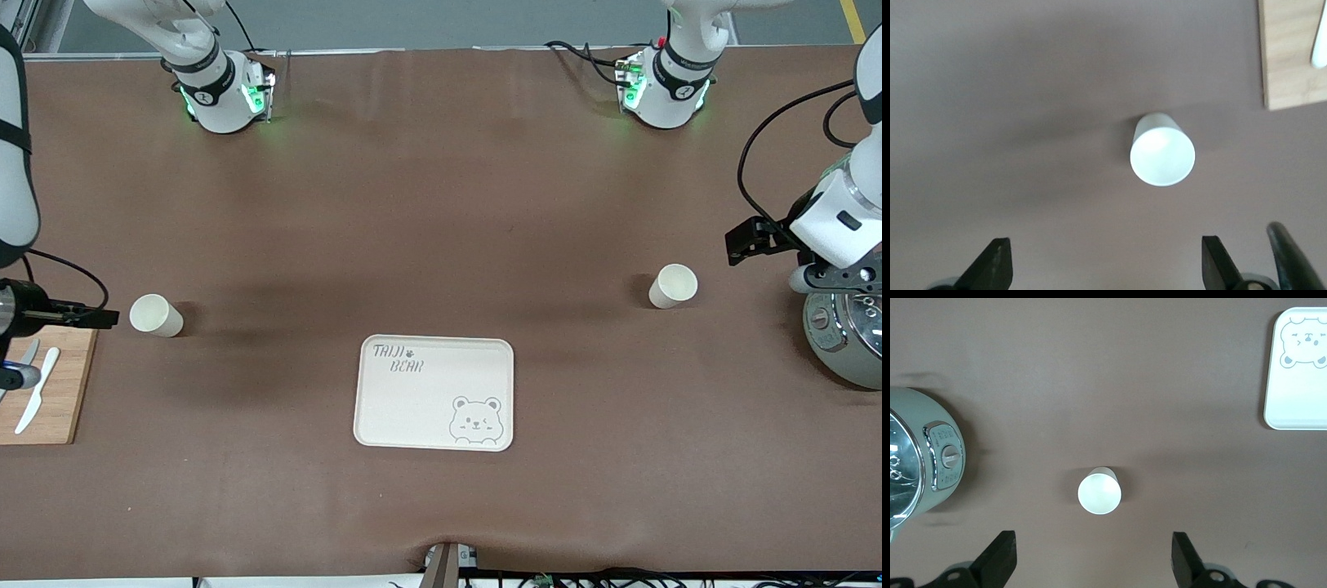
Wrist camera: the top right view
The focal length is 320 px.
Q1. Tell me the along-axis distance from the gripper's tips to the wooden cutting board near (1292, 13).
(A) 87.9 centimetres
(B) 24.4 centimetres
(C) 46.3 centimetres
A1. (B)

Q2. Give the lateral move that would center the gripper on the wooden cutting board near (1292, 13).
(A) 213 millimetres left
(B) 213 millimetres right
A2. (B)

